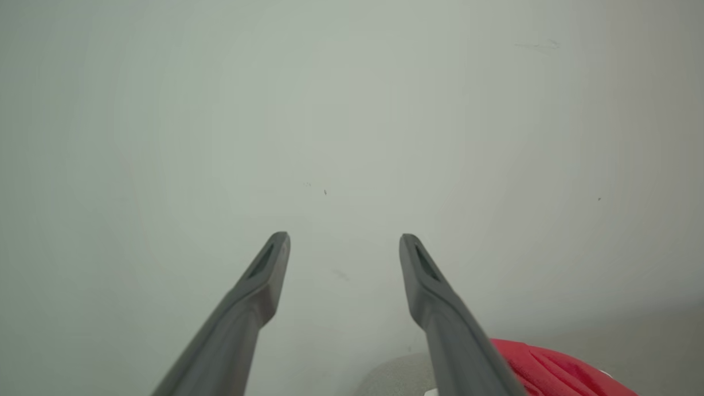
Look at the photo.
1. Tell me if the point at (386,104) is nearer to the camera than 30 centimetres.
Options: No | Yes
No
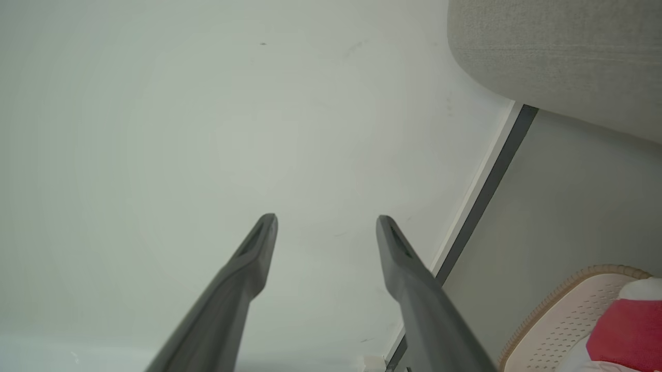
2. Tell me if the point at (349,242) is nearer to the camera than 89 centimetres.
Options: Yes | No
Yes
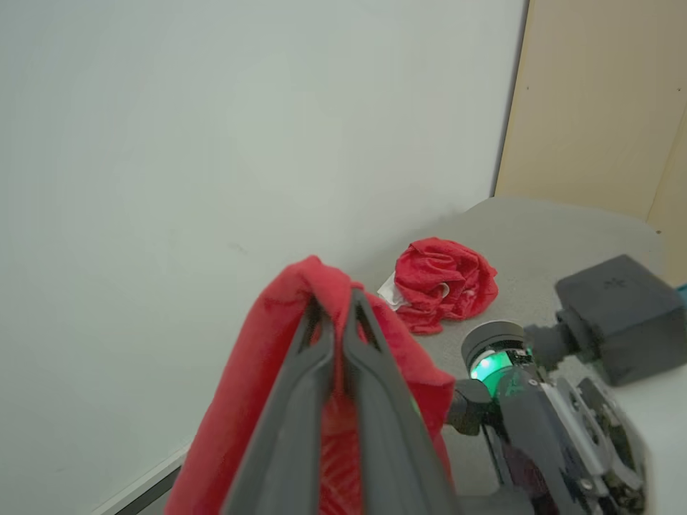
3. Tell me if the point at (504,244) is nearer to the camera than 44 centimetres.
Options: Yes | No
No
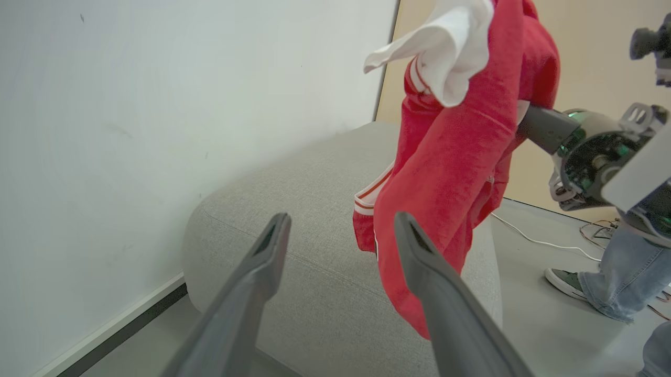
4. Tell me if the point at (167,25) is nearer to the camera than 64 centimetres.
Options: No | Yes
Yes
